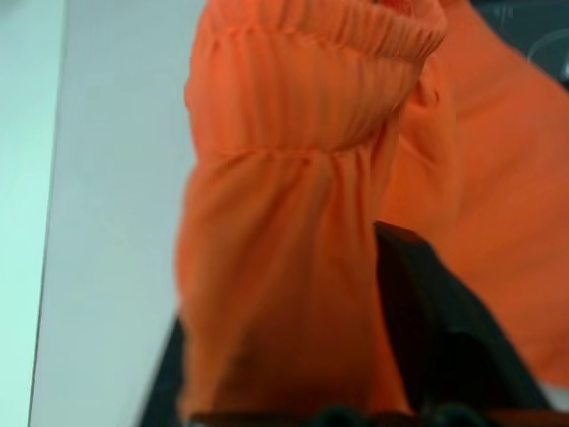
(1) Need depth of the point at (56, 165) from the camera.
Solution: 0.332 metres
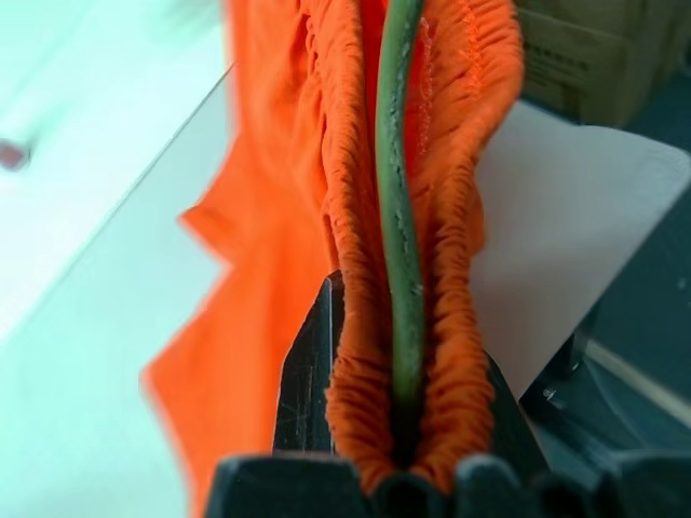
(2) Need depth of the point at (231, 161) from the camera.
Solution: 0.281 metres
